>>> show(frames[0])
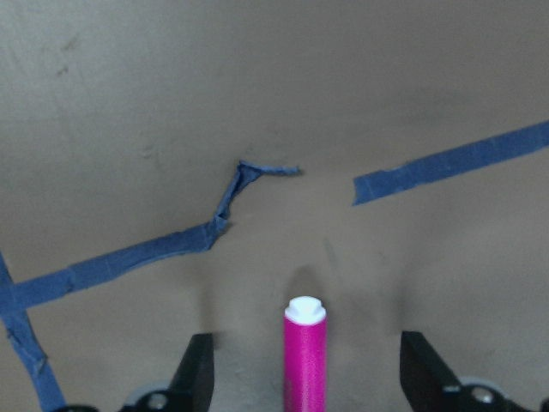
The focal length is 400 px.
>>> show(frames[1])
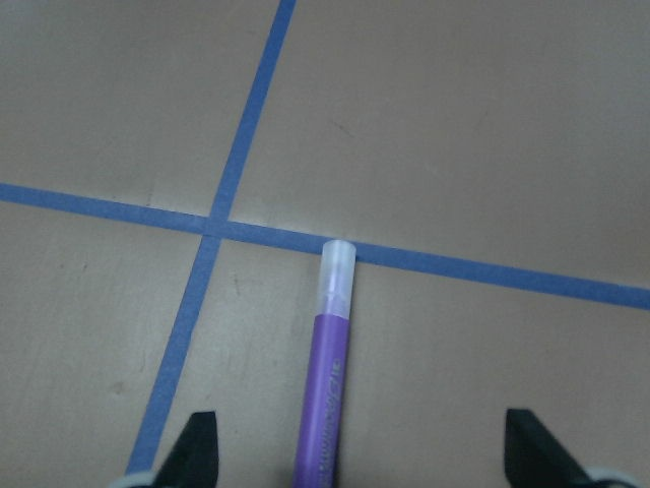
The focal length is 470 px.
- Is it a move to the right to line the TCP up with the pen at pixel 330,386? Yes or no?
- no
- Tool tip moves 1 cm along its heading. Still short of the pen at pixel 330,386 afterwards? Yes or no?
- yes
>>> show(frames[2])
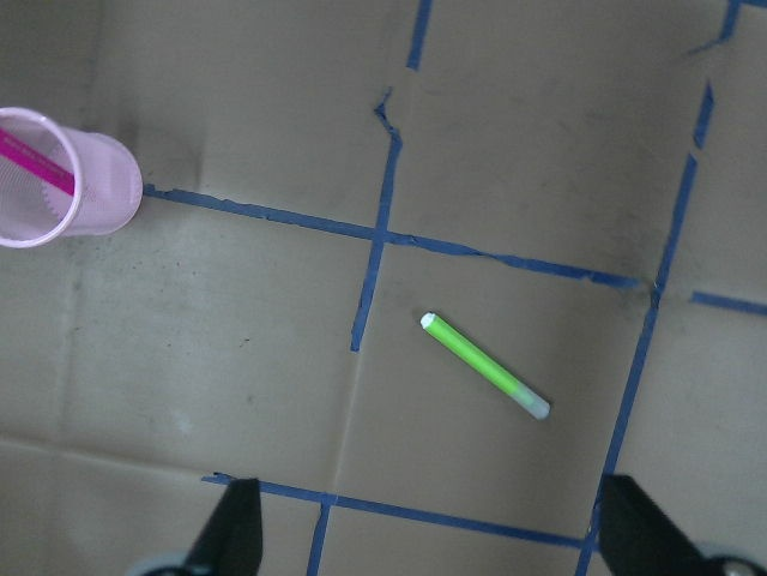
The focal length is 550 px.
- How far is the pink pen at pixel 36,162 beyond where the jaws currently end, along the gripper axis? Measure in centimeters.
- around 24 cm
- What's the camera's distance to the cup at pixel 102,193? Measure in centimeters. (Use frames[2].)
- around 39 cm
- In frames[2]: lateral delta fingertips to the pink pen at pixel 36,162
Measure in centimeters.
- 26 cm left
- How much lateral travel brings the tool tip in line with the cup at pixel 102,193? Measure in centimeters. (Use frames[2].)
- 21 cm left
